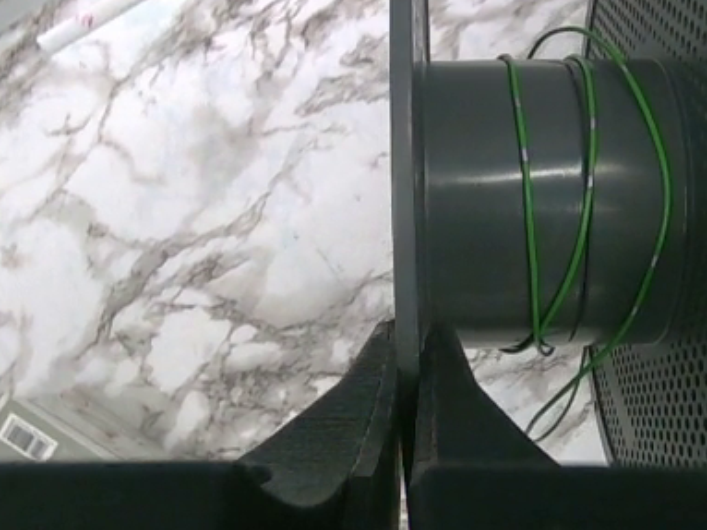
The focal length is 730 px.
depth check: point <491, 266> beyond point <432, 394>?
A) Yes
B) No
A
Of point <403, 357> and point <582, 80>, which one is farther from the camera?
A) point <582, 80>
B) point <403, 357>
A
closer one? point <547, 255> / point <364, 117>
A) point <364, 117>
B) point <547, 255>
B
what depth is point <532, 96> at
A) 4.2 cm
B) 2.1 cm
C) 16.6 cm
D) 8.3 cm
C
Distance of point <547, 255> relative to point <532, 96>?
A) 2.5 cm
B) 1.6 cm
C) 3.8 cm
C
